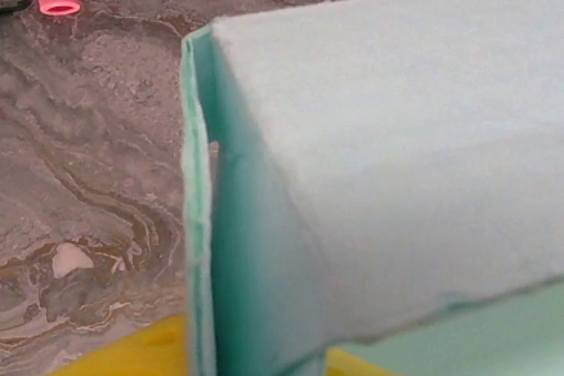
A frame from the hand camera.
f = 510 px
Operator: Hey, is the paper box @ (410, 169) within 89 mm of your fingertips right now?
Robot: yes
